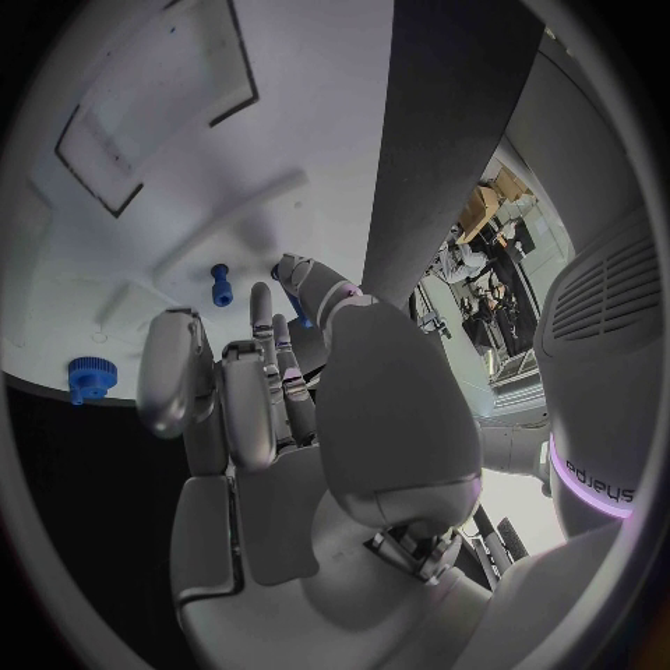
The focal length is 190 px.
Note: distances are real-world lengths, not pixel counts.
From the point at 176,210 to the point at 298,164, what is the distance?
6.7cm

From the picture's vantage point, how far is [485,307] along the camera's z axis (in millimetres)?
2373

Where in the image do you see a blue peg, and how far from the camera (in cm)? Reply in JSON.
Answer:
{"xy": [219, 285], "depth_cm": 10.3}

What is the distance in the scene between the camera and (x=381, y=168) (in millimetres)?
111

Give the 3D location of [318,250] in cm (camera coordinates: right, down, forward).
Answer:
(-1.0, -5.6, 15.0)

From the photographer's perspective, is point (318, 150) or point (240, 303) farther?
point (240, 303)

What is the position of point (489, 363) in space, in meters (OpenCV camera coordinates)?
(2.741, 0.403, 2.543)

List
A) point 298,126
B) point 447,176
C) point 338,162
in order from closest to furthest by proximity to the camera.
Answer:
point 298,126 → point 338,162 → point 447,176

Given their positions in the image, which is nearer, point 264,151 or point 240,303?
point 264,151

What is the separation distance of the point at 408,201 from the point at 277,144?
132 mm

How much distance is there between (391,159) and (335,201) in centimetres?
4.8

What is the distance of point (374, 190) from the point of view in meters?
0.122

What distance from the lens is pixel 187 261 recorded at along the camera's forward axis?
9.1 centimetres

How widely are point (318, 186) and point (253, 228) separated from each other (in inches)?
1.76

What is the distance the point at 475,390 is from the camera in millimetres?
2574

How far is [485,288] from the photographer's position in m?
2.324

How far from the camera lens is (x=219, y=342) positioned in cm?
19.7

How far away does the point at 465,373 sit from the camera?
8.567 feet
